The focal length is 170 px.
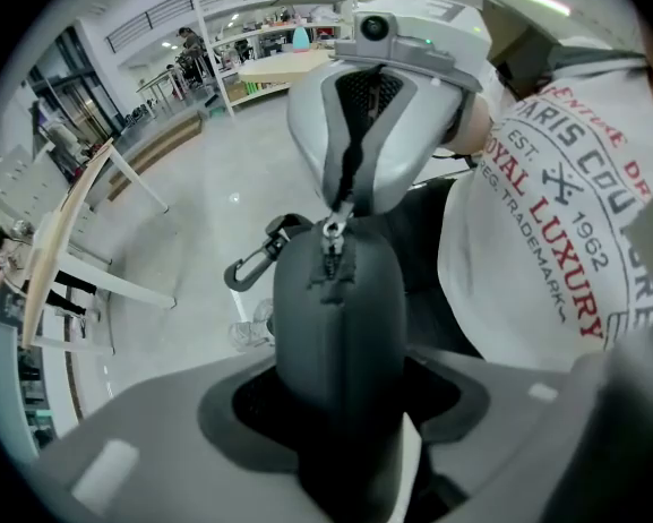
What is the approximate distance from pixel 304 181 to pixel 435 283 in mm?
1022

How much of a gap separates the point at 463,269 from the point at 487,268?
55mm

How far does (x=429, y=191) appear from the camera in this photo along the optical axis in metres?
0.39

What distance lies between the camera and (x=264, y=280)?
85.8 centimetres

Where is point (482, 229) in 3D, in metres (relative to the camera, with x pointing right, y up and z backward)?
(0.237, 0.050, -0.197)

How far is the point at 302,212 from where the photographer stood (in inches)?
39.44

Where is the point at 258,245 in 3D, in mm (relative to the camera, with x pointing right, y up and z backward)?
(-394, 94, -960)

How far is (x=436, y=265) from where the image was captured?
323 millimetres

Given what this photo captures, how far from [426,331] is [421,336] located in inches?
0.57

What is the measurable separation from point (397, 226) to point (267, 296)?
693 mm

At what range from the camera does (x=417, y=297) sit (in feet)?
1.05

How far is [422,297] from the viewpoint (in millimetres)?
316

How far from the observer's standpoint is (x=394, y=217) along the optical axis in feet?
1.32

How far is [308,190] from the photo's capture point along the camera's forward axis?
1041mm
